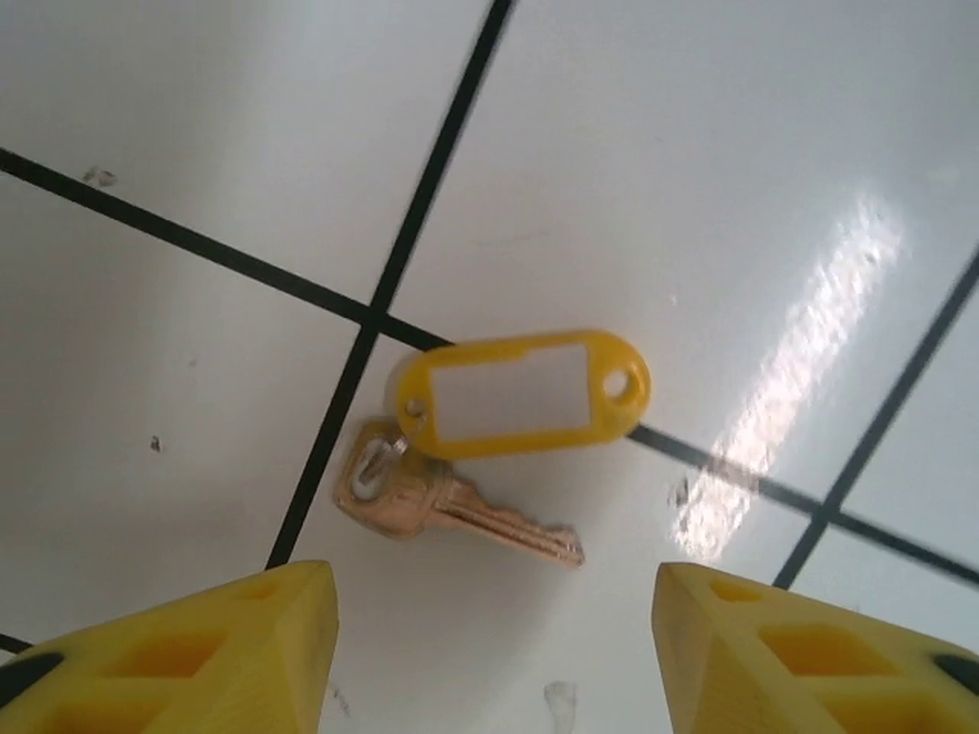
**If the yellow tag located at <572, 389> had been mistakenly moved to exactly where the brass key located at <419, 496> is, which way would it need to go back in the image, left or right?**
right

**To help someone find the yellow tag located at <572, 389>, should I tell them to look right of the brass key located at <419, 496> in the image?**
yes

